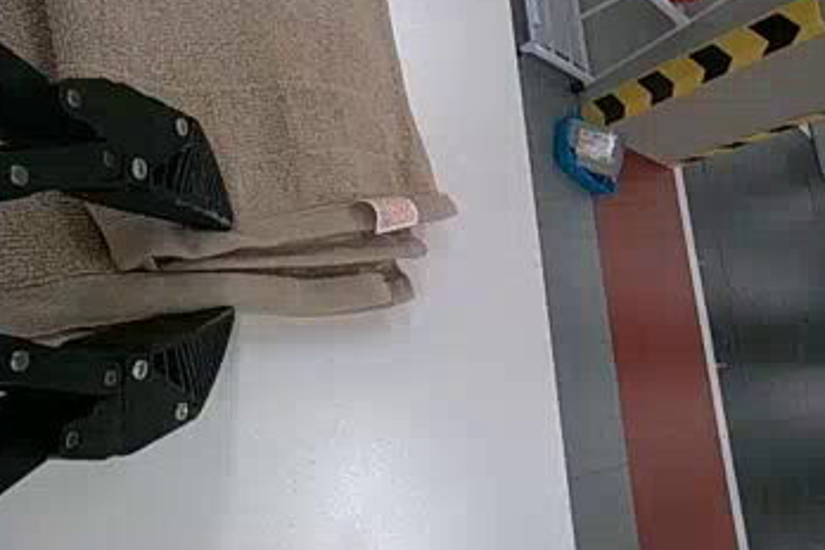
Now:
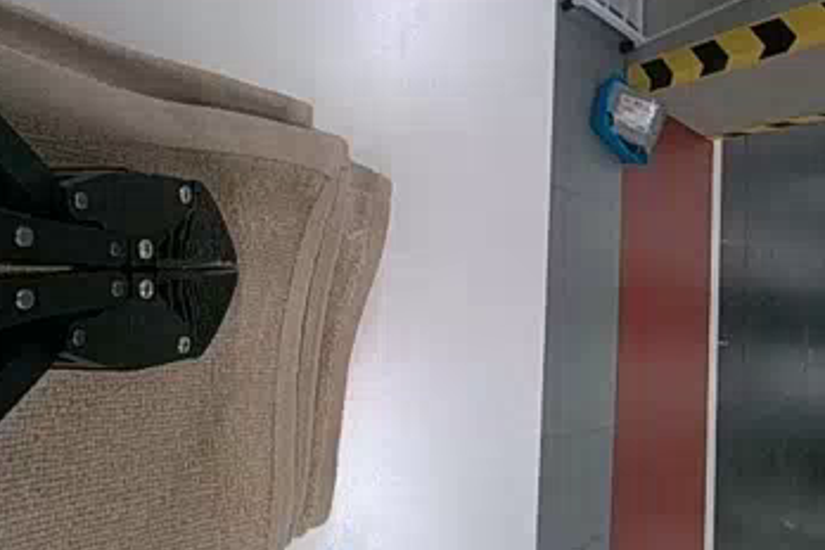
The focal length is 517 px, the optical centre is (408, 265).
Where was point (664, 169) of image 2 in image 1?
[631, 199]
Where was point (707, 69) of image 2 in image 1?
[656, 99]
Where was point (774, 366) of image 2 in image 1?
[775, 385]
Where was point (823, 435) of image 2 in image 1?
out of view
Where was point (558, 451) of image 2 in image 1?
[574, 496]
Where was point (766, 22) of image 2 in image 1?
[702, 49]
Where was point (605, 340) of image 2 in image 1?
[603, 372]
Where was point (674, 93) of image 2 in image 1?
[628, 124]
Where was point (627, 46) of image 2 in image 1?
[577, 86]
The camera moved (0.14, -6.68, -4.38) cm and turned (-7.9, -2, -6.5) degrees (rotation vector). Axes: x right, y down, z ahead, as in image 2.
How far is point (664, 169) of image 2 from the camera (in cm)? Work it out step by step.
In image 1: (631, 199)
Lens distortion: small
Corrected for the turn = (631, 199) rotated by (7.9, 2, 6.5) degrees = (669, 151)
Parallax in y = 151 − 169 = -18 px
Pixels from centre = 151 − 265 = -114 px
Depth = (focal length × move down − pixels from centre × move ahead) / parallax = (517 × (-6.68) − (-114) × (-4.38)) / (-18) = (-3453.56 − 499.32) / (-18) = -3952.88 / (-18) = 219.6 cm
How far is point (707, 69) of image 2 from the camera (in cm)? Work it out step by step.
In image 1: (656, 99)
Lens distortion: small
Corrected for the turn = (656, 99) rotated by (7.9, 2, 6.5) degrees = (715, 45)
Parallax in y = 45 − 69 = -24 px
Pixels from centre = 45 − 265 = -220 px
Depth = (focal length × move down − pixels from centre × move ahead) / parallax = (517 × (-6.68) − (-220) × (-4.38)) / (-24) = (-3453.56 − 963.6) / (-24) = -4417.16 / (-24) = 184.0 cm
